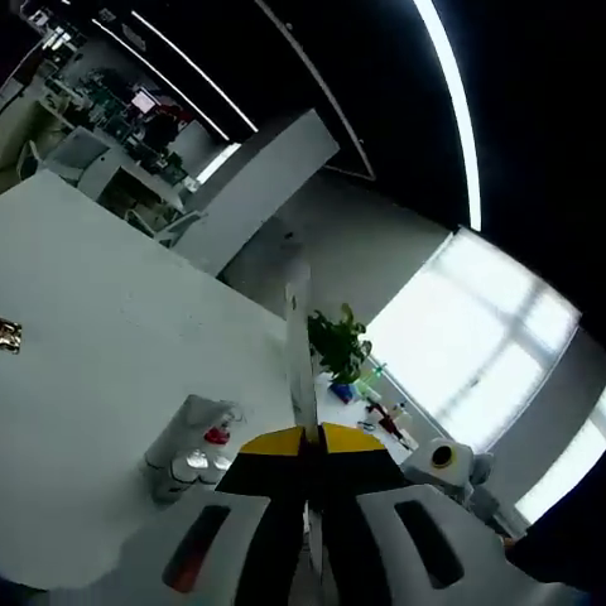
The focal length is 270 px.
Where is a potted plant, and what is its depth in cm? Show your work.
Location: (335, 341)
Endpoints: (316, 310), (361, 370)
Span in the image = √((361 − 316)² + (370 − 310)²) = 75 px
Physical span ≈ 34.4 cm
Distance from the camera = focal length × physical span ÷ span in the image = 270 × 34.4 ÷ 75 = 123.8 cm
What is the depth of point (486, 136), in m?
1.469
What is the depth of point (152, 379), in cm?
44.4
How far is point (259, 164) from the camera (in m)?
2.973
